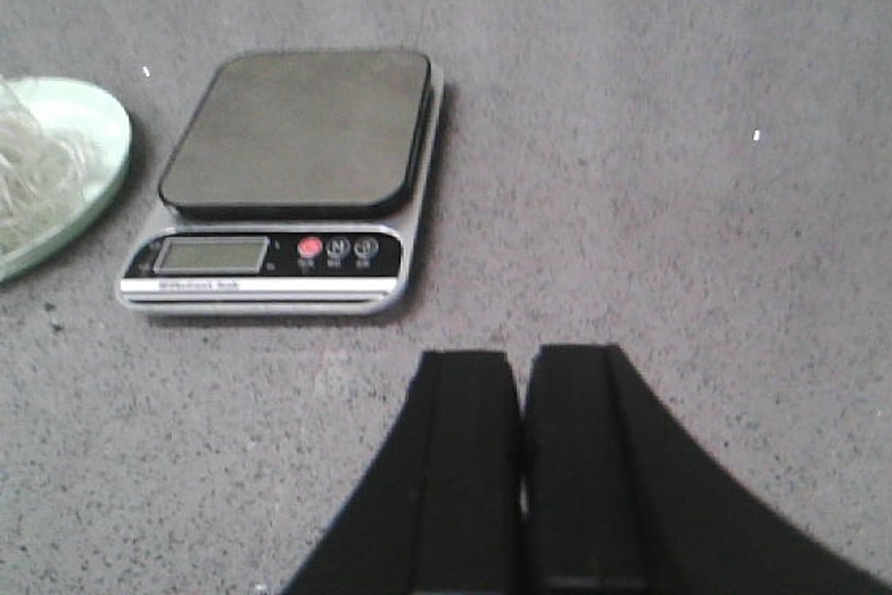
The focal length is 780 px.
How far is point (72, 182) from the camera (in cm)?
43.8
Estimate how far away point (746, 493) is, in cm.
7.8
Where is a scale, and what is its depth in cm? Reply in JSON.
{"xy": [294, 182], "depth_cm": 42.0}
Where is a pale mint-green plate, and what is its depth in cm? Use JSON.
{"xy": [61, 102], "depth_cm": 52.7}
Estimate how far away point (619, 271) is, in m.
0.407
